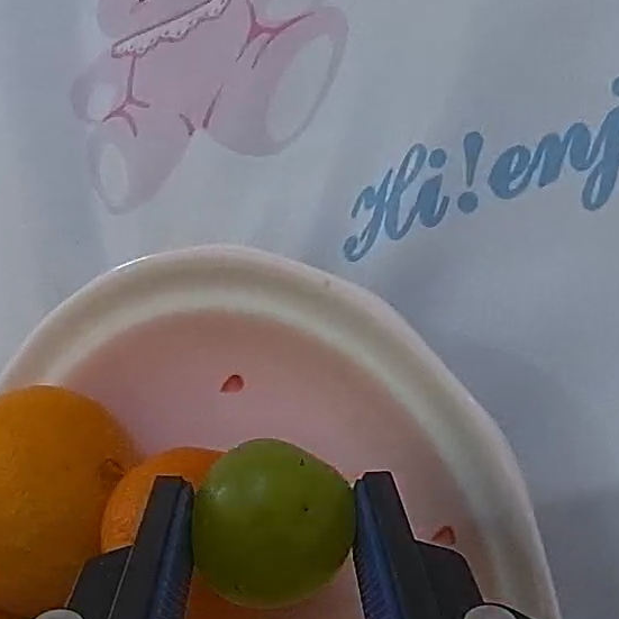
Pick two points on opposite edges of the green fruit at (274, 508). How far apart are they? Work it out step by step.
Physical size ≈ 3.1 cm
Edges: (274, 439), (274, 607)
Apparent size = 607 − 439 = 168 px
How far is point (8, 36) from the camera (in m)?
0.261
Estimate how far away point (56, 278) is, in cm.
22.6
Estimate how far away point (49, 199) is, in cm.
23.4
